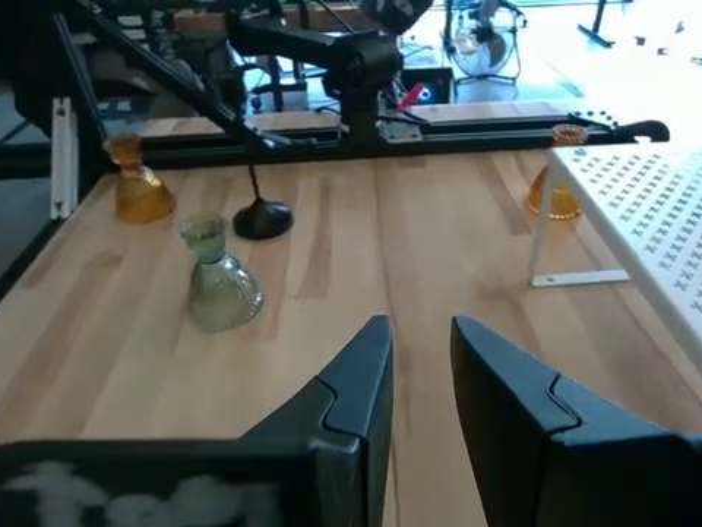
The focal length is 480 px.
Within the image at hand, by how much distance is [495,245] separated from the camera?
19.70 inches

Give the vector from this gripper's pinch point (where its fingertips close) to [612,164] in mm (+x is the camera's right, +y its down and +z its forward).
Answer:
(179, -93, 235)

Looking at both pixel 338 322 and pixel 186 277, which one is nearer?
pixel 338 322

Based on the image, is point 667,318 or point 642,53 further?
point 642,53

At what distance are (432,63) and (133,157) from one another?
77.31 inches

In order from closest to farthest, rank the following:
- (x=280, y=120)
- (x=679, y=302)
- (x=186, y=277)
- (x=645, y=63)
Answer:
(x=679, y=302), (x=186, y=277), (x=280, y=120), (x=645, y=63)

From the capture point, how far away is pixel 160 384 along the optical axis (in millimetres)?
390

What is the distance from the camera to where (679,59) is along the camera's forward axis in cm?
353.0

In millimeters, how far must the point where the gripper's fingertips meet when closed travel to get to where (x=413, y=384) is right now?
275

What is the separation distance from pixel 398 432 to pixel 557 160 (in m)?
0.238

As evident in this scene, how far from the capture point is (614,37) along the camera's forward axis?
3953mm

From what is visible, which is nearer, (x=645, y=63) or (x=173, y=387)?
(x=173, y=387)

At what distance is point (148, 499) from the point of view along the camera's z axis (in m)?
0.036

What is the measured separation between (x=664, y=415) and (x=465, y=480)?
0.160m

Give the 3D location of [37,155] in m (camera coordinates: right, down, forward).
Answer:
(-0.446, -0.154, 0.708)

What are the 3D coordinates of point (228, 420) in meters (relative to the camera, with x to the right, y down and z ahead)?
(-0.089, 0.116, 0.359)

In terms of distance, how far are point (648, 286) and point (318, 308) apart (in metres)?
0.278

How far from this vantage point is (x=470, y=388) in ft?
0.292

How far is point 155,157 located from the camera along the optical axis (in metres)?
0.685

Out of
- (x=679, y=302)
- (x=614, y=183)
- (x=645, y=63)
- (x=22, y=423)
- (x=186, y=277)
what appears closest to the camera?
(x=679, y=302)

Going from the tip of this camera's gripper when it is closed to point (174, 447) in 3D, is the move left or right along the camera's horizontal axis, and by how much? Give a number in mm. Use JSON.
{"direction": "left", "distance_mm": 32}

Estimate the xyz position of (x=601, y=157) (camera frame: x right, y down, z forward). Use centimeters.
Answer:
(19.4, -8.2, 35.2)

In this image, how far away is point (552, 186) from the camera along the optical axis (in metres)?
0.374

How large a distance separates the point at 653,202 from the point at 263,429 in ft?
1.069

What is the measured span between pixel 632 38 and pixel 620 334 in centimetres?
460.7

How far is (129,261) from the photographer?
521mm

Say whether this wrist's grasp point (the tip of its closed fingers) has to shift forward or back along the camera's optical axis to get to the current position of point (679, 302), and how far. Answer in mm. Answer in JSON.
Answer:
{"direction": "forward", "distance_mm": 120}
